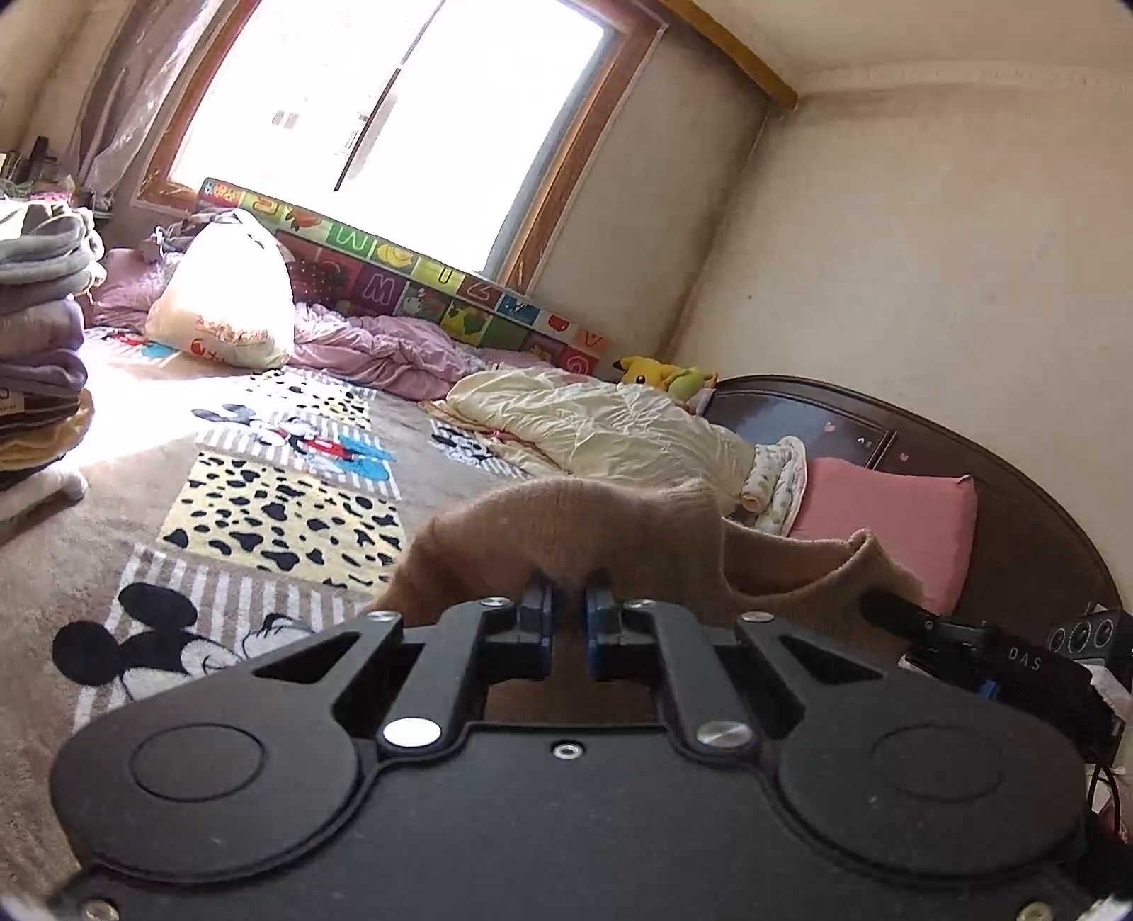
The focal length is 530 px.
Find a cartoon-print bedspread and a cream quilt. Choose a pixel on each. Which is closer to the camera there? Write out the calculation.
Cartoon-print bedspread: pixel (284, 511), depth: about 57.6 cm
Cream quilt: pixel (602, 433), depth: about 124.3 cm
Comparison: 57.6 < 124.3
Answer: cartoon-print bedspread
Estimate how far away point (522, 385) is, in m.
1.401
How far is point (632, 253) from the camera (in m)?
2.079
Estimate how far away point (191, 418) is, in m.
0.676
